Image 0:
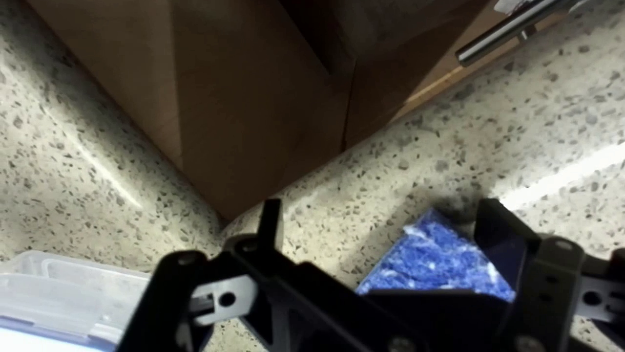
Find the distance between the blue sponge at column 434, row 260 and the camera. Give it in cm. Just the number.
16.5

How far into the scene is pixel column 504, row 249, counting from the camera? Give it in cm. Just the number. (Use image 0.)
13.8

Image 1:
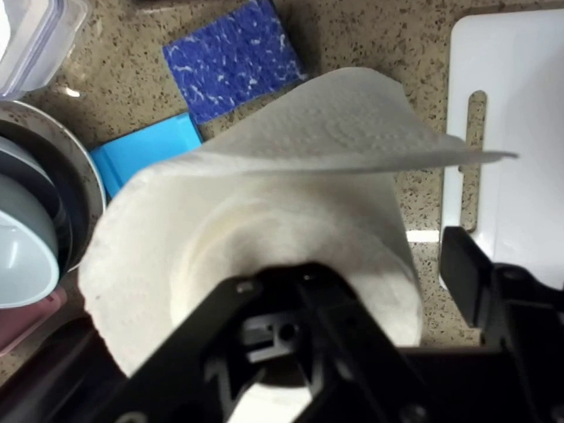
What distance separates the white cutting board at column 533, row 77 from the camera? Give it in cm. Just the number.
33.6

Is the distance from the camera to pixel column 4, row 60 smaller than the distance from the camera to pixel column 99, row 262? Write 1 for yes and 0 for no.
0

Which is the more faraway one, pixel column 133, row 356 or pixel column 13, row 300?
pixel column 13, row 300

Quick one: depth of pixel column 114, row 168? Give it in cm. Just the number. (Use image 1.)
42.2

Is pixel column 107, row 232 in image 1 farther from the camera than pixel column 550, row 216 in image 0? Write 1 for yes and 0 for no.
0

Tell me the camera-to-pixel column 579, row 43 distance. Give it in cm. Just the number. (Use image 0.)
13.3

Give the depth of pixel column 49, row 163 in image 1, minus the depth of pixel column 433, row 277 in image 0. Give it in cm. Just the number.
20.7

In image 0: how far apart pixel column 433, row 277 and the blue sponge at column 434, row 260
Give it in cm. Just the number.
0.9

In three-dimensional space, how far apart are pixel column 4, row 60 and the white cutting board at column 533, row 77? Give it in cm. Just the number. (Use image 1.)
41.8

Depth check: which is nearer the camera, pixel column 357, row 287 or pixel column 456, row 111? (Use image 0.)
pixel column 456, row 111

